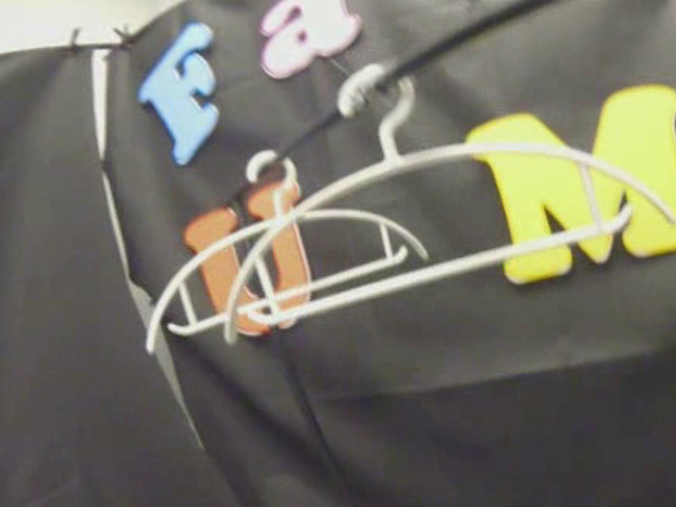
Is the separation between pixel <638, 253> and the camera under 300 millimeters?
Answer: no
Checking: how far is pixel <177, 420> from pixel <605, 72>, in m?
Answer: 1.005 meters
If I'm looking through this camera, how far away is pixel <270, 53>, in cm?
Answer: 89.5 centimeters
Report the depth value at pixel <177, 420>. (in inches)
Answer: 35.3 inches
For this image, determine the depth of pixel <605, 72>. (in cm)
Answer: 64.4 centimeters
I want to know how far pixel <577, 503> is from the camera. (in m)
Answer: 0.720 meters
